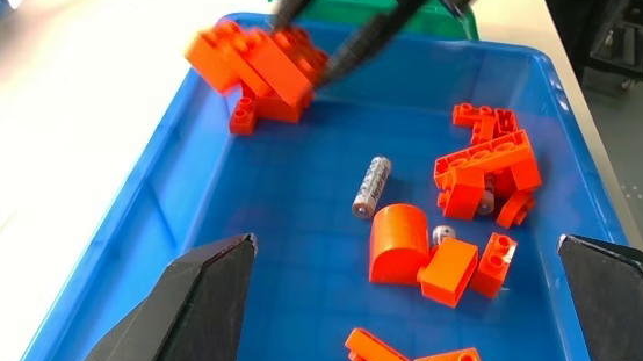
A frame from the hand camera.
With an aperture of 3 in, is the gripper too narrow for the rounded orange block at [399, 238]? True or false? False.
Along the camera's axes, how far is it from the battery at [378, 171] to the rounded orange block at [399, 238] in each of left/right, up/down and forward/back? 0.4 in right, then 1.6 in down, then 2.2 in back.
